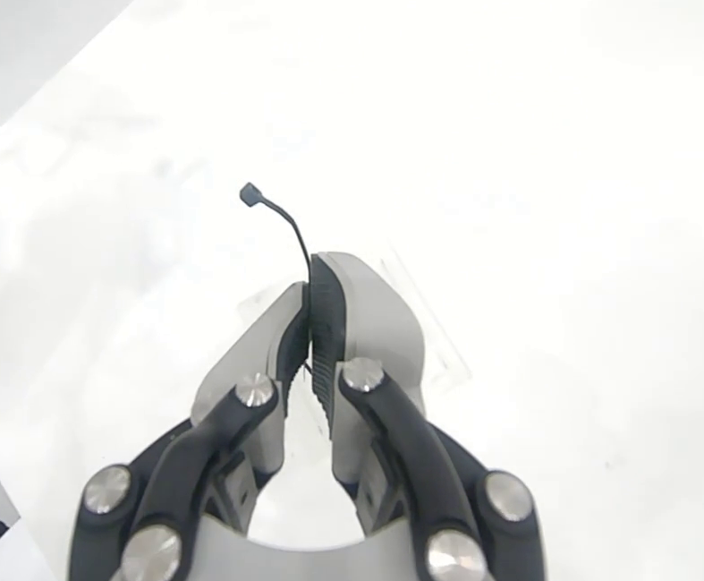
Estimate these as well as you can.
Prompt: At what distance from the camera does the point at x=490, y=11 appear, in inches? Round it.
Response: 11 inches.

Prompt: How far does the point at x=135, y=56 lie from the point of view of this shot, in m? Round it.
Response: 0.30 meters.

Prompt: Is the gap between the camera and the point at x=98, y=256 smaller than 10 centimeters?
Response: No.

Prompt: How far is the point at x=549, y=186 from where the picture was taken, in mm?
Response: 257 millimeters.

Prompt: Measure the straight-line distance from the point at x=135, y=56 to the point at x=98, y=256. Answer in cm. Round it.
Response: 17 centimeters.

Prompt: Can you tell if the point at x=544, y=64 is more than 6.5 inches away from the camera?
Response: Yes.

